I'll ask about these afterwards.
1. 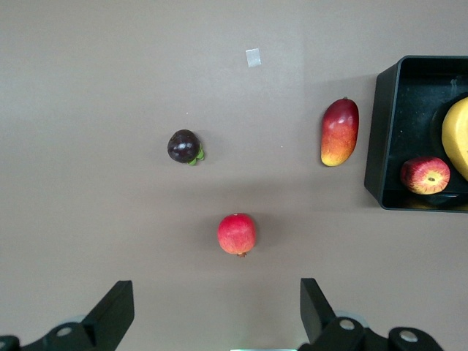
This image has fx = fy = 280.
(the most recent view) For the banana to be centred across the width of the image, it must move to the left.
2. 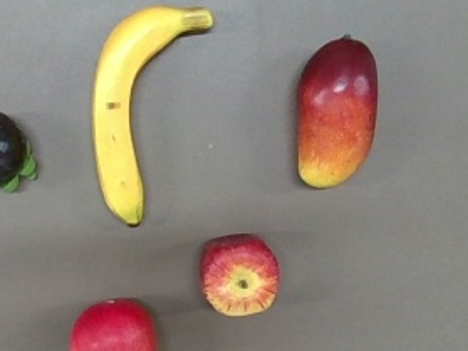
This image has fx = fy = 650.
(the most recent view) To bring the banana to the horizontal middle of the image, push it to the right.
